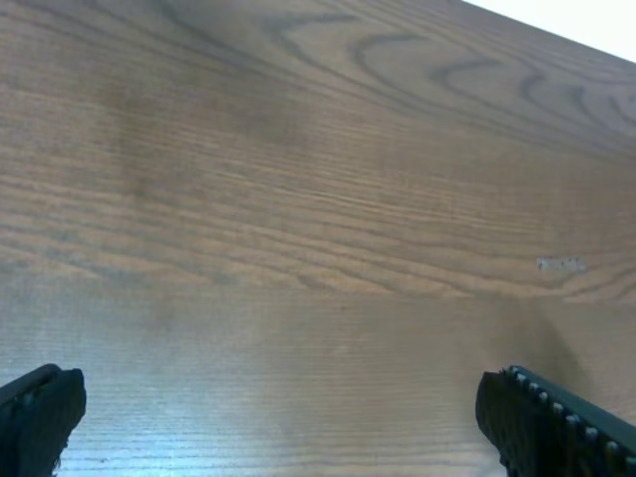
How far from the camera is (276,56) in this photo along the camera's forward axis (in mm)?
412

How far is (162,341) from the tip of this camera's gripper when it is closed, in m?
0.279

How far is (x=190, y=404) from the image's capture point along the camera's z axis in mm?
346

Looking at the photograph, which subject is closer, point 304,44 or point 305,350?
point 305,350

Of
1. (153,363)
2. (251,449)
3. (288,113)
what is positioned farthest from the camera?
(288,113)

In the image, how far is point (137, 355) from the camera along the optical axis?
1.091ft

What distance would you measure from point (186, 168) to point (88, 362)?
0.571ft

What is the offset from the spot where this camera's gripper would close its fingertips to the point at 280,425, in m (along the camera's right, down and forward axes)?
(-0.025, 0.132, 0.283)

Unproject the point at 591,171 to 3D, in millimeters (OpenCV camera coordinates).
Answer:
(360, -88, 595)

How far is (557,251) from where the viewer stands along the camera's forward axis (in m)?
0.551

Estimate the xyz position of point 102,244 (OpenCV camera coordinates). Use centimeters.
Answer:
(-17.1, 0.5, 32.9)

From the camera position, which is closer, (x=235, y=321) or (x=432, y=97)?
(x=235, y=321)

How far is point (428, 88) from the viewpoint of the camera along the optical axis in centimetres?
49.0

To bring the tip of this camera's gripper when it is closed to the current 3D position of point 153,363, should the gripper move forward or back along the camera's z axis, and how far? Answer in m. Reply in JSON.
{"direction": "forward", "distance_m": 0.242}

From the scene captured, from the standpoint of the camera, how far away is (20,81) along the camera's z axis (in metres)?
0.314

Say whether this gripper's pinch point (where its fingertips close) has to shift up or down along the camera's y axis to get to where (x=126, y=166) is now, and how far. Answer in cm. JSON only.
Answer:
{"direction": "up", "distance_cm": 9.3}

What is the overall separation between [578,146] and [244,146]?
45.6 centimetres

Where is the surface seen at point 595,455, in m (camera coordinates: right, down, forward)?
(0.042, 0.033, 0.069)

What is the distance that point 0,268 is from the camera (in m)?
0.298

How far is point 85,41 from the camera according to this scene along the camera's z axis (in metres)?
0.338

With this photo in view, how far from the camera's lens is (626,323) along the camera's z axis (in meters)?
0.593

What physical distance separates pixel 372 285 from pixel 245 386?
15.6 cm

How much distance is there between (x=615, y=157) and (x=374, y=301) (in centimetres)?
43.5

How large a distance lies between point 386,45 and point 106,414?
0.443m

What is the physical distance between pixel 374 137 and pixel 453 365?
253 mm

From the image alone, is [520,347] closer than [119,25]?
No

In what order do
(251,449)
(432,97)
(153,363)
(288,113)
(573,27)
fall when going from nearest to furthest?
(153,363), (251,449), (288,113), (432,97), (573,27)
